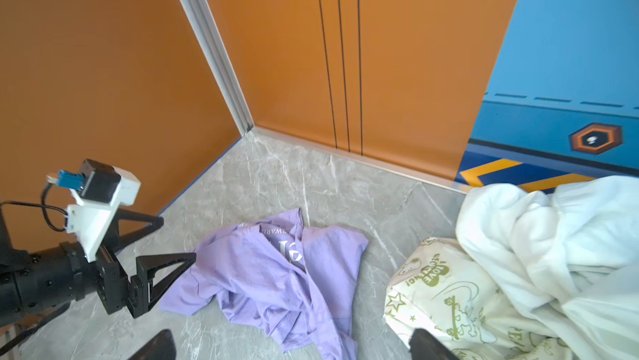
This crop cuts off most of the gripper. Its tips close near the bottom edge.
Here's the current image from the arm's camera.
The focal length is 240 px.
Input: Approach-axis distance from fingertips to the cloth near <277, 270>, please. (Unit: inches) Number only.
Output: 9.4
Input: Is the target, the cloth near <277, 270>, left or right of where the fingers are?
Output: left
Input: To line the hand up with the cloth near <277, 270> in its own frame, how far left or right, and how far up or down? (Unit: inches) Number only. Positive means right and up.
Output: (-0.8, -6.8)
